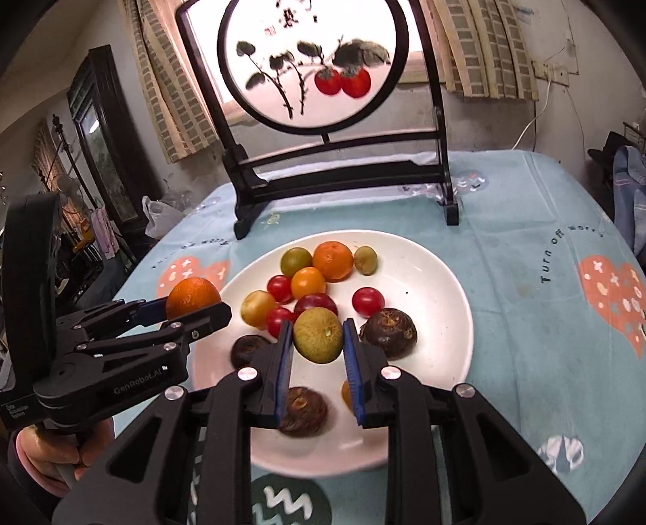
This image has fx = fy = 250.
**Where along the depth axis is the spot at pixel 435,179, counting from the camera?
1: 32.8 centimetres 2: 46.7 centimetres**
1

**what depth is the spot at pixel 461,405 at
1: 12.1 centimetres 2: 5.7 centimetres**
2

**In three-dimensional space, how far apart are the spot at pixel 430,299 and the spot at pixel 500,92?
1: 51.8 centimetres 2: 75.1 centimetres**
2

